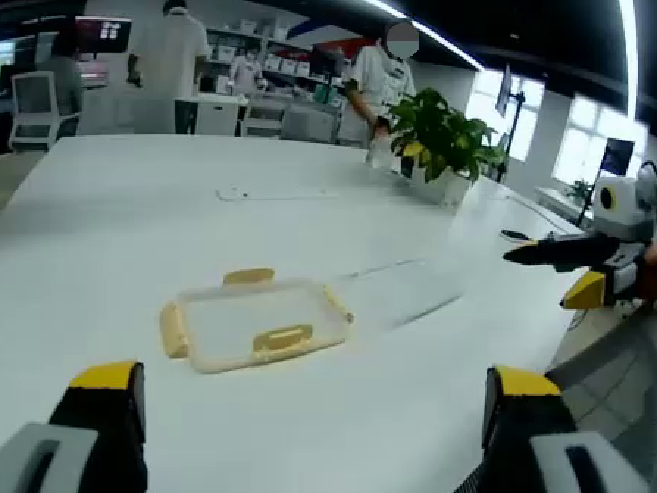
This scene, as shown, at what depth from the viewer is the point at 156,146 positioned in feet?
2.630

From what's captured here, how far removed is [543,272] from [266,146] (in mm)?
968

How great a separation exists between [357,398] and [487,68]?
271.87 inches

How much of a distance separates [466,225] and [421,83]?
6.832 meters

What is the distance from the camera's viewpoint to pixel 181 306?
303 mm

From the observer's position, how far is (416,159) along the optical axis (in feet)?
2.845

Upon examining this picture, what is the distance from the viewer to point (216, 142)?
0.989 metres

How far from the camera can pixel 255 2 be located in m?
4.157

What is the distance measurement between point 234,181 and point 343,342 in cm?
48.8

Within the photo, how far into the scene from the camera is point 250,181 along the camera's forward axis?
0.693 meters

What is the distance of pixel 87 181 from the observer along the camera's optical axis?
49.6 cm

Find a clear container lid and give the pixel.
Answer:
(250, 325)

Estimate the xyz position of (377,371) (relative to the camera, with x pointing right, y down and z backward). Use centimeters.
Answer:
(5.0, 12.7, -29.7)

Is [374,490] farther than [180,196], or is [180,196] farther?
[180,196]

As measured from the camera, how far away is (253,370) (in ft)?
0.866

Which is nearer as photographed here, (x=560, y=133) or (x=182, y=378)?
(x=182, y=378)

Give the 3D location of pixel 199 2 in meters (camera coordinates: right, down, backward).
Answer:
(-2.141, -4.041, -3.657)

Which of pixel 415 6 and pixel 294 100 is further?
pixel 415 6

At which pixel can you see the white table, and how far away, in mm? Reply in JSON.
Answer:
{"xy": [144, 214], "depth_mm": 450}
